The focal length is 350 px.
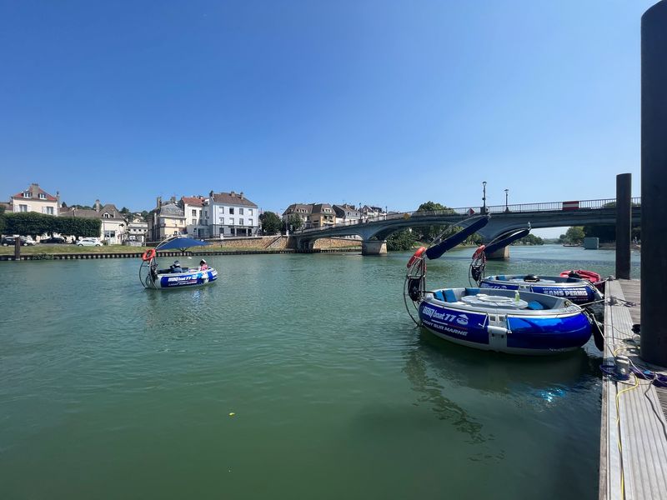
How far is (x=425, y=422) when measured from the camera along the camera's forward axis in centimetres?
725

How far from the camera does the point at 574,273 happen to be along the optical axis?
19.9m

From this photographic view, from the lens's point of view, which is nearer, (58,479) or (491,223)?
(58,479)

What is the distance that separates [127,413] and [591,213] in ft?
178

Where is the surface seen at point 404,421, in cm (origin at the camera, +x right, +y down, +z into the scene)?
(150, 360, 729)

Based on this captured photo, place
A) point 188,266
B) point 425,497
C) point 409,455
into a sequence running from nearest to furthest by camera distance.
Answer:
point 425,497 → point 409,455 → point 188,266

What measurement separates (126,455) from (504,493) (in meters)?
6.38

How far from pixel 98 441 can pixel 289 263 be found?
160 ft

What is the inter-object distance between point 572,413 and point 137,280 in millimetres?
33755

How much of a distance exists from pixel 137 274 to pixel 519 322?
37.6 metres

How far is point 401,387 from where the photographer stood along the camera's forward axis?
8898 millimetres

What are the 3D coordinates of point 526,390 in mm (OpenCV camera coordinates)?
(4838, 3522, 8688)

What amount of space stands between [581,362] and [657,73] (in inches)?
316

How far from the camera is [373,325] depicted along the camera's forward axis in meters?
15.2

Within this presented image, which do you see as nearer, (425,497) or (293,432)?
(425,497)

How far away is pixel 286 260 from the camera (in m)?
63.7

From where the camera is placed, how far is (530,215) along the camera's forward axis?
50469 millimetres

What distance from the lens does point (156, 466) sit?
595 cm

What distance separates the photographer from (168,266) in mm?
46562

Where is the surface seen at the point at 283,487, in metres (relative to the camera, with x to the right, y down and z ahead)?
(-0.79, 3.72, 5.44)

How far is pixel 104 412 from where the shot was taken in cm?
783

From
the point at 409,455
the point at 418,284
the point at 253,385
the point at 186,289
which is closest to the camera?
the point at 409,455

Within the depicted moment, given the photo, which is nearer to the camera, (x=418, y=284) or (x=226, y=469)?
(x=226, y=469)
